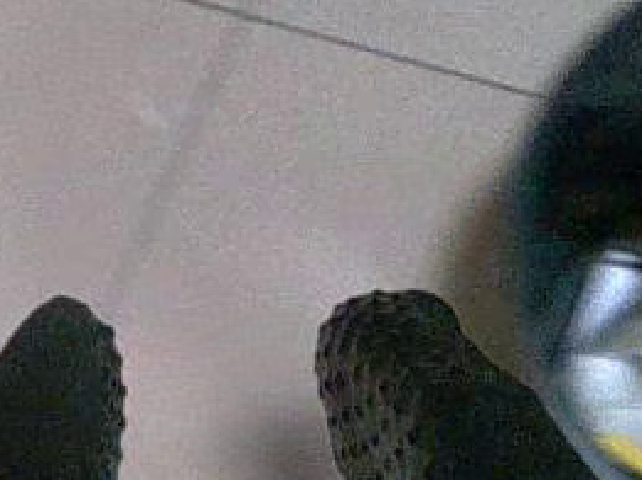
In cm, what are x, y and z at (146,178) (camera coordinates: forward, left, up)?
(70.7, 12.6, 4.4)

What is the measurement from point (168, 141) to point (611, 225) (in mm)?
314

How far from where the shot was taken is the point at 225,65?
723mm

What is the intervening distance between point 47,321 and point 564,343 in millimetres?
415

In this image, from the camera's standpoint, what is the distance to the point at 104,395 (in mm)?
86

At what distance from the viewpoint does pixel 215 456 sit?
2.101 ft

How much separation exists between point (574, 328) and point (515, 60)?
0.800ft

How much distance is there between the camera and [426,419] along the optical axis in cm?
7.6

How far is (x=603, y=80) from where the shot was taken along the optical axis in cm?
43.8

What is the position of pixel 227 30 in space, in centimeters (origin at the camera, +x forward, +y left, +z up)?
(73.0, 7.0, 15.2)

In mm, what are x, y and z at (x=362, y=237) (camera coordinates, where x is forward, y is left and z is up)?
(670, -25, 1)

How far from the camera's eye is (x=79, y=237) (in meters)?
0.70

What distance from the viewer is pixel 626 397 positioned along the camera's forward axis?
449 millimetres

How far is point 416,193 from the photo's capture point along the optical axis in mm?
673

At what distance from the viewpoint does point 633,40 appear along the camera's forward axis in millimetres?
428
